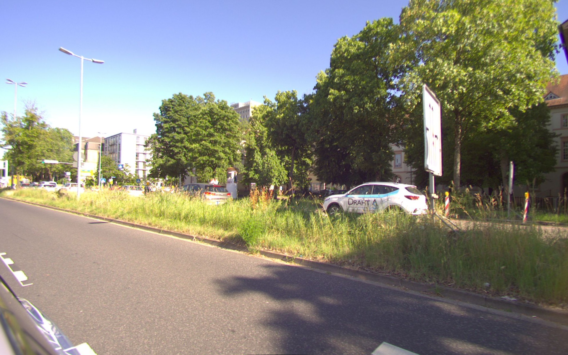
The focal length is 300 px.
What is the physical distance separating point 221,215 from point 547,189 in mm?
47974

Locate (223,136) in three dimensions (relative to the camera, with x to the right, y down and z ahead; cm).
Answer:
(-710, -490, 3750)

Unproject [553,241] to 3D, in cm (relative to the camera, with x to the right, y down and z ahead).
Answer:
(398, 92, 429)

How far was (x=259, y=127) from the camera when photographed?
5931 centimetres

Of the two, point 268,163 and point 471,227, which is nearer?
point 471,227

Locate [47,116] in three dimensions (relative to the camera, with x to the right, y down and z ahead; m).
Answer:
(-26.61, -6.66, 33.87)

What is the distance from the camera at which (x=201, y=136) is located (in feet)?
123

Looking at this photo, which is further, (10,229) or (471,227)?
(10,229)

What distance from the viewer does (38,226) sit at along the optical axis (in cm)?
1066

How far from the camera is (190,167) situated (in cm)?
4623

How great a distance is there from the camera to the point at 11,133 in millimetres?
33567

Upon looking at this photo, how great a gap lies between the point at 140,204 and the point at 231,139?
27.8 m

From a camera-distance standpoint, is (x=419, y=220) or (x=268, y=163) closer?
(x=419, y=220)

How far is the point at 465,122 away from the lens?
20.3 m

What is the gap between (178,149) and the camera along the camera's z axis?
46.6 metres

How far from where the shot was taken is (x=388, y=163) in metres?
22.1

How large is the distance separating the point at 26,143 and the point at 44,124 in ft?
13.6

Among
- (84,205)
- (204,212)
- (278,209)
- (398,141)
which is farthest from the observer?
(398,141)

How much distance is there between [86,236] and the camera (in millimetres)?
8453

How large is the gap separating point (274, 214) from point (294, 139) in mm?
22699

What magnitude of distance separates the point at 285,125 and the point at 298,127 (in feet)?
9.07

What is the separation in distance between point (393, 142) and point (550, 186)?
33115 millimetres

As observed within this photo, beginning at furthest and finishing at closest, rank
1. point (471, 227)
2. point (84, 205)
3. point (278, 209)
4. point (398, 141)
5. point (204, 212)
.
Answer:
point (398, 141) → point (84, 205) → point (204, 212) → point (278, 209) → point (471, 227)
